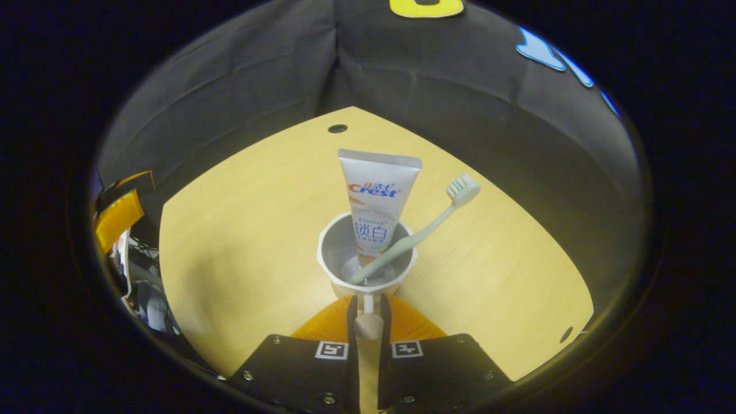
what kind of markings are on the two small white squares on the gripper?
they have black, blocky square patterns that look like tracking markers.

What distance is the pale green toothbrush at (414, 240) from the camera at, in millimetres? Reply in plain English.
Looks like 124 mm.

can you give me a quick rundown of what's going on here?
a gripper with orange fingers is at the handle of a cup on a light wood-coloured table. a crest toothpaste tube and a pale green toothbrush are standing in the cup. dark fabric hangs around the back of the table.

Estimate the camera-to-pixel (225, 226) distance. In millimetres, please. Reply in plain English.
The camera is 265 mm from pixel (225, 226).

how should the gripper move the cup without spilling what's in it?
grip it firmly by the handle and keep it upright, moving slowly so nothing tips out.

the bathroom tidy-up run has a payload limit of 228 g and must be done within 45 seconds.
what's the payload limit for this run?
228 g

